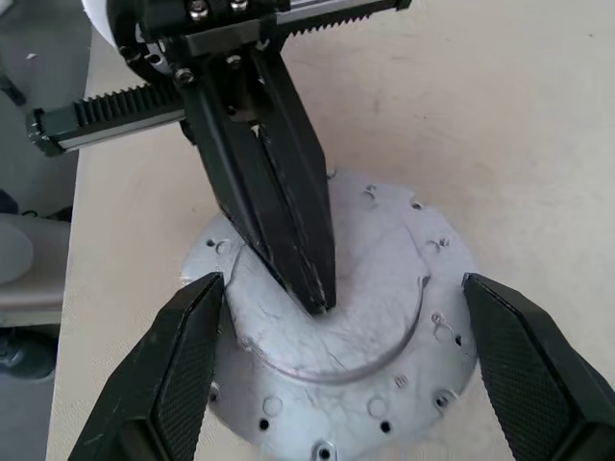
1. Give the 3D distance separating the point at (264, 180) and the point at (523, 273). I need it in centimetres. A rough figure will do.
My estimate is 11 cm.
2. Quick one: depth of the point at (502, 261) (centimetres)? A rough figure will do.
Close to 14 cm.
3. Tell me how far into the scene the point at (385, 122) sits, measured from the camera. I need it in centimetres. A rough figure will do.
Depth: 18 cm.
